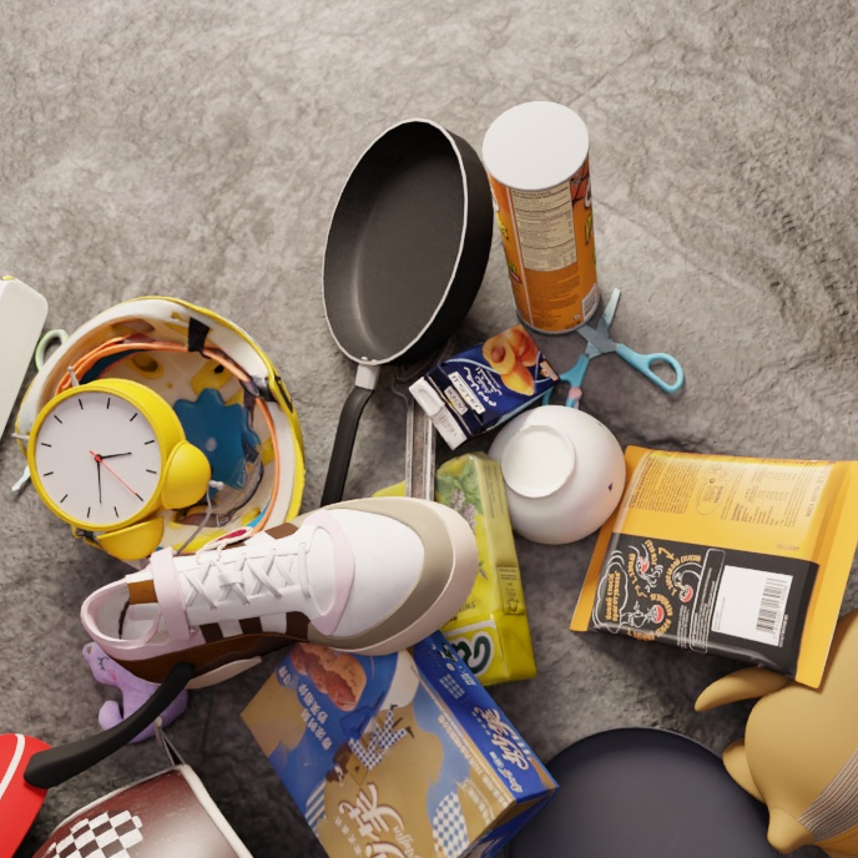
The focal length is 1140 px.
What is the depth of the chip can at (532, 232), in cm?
89.8
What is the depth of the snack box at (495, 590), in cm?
89.6
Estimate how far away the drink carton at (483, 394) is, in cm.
91.9
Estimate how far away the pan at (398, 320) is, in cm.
95.8
